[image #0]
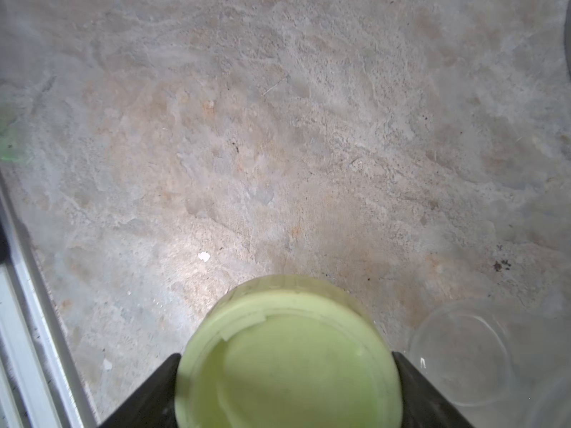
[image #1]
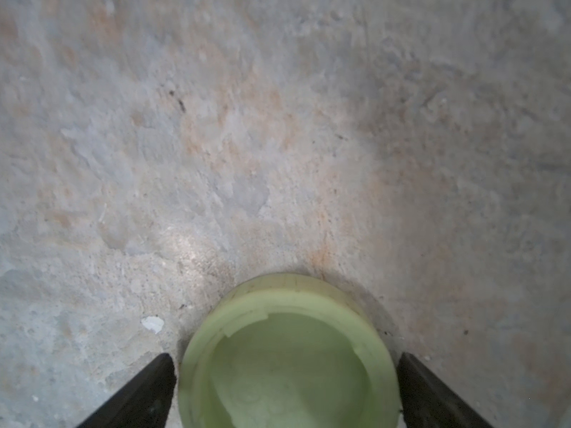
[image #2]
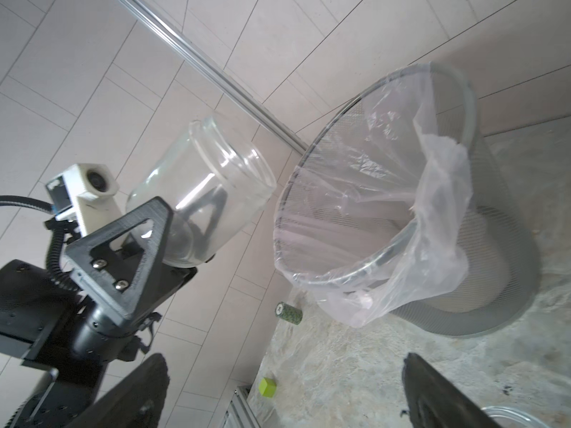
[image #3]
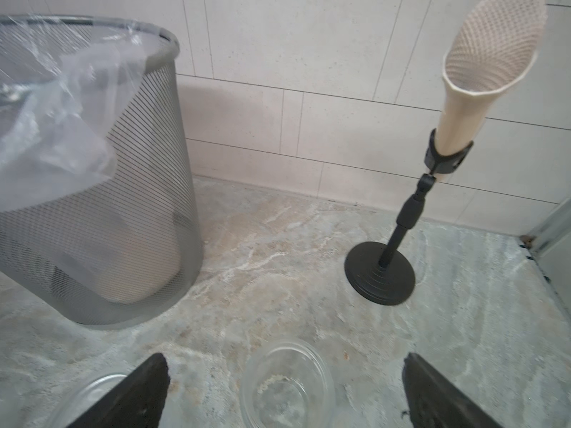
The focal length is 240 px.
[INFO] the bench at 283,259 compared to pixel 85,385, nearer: pixel 85,385
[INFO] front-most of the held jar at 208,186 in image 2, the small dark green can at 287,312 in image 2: held jar
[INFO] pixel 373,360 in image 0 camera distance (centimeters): 7
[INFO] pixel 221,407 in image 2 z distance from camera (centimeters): 72
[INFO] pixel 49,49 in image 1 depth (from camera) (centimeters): 9
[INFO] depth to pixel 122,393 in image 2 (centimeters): 7
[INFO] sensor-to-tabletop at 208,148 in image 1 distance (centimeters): 9
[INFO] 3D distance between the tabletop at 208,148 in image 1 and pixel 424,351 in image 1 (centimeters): 11
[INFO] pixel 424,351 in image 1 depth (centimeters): 9
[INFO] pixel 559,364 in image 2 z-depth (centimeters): 28
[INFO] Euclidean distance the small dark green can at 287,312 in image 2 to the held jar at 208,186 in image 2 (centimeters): 52
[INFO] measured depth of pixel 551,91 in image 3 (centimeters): 40
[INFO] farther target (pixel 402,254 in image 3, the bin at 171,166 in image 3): pixel 402,254 in image 3
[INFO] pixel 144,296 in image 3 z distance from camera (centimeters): 34
